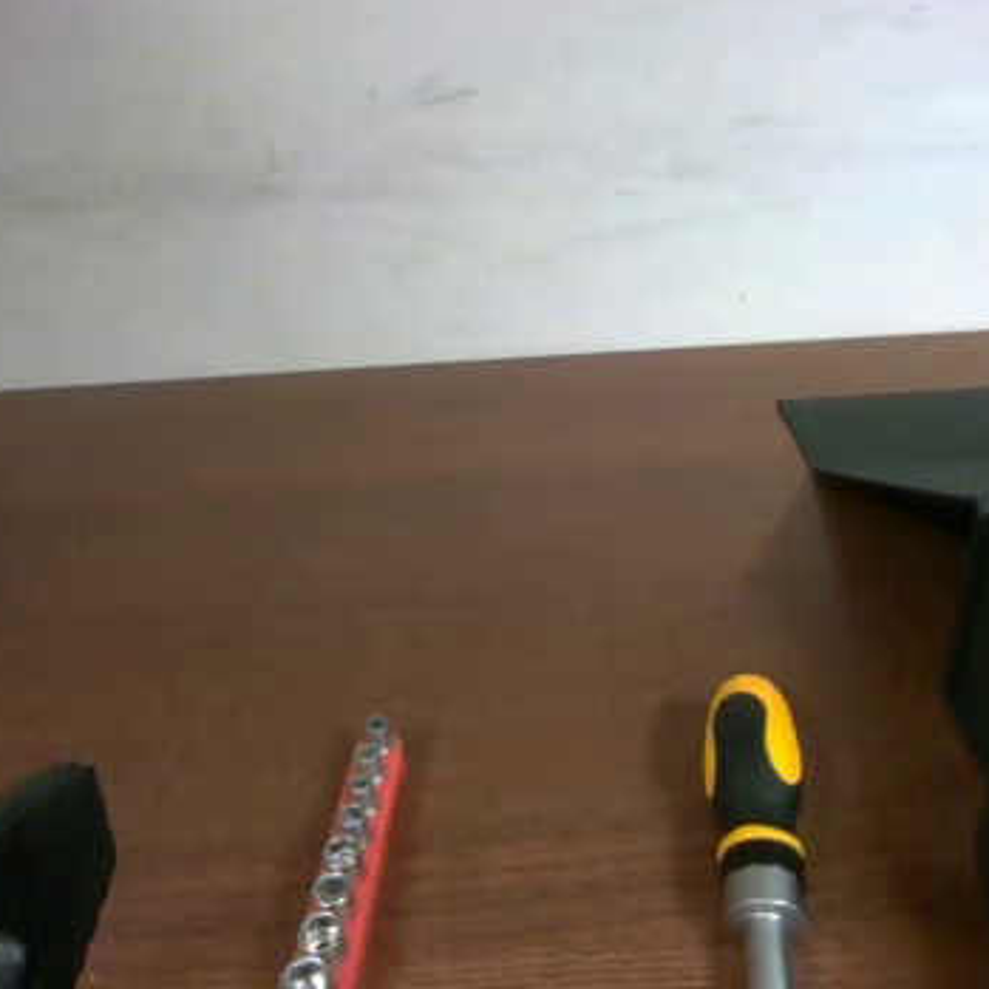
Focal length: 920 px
1. Taking min over x of the image's centre point and the socket strip, which would be picked, the centre or the object?
The object.
2. Scanning the image from left to right, would you reach the socket strip after or before the gripper?
Before.
